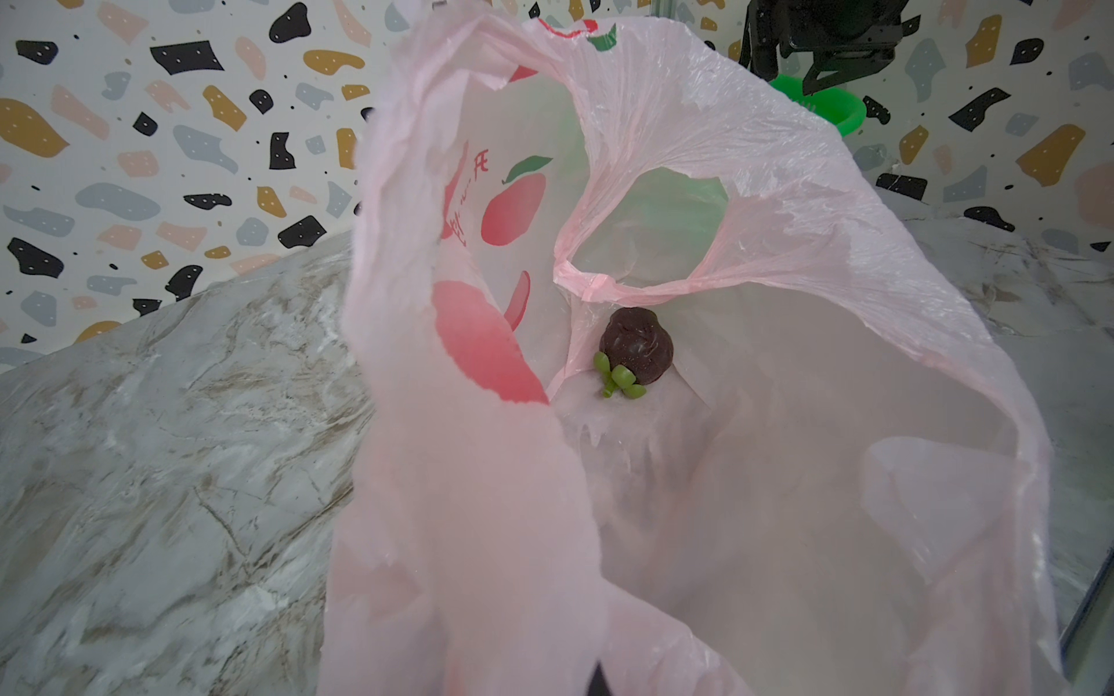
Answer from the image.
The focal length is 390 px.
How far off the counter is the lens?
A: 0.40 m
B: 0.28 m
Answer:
B: 0.28 m
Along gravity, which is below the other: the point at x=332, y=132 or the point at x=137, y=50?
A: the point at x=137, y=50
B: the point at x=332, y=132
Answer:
B: the point at x=332, y=132
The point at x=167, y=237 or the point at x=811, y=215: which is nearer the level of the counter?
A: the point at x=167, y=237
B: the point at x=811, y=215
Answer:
A: the point at x=167, y=237
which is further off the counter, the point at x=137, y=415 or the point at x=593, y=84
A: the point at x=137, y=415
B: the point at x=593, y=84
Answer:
B: the point at x=593, y=84
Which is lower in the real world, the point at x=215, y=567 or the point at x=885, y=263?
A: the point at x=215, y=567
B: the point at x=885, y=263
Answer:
A: the point at x=215, y=567
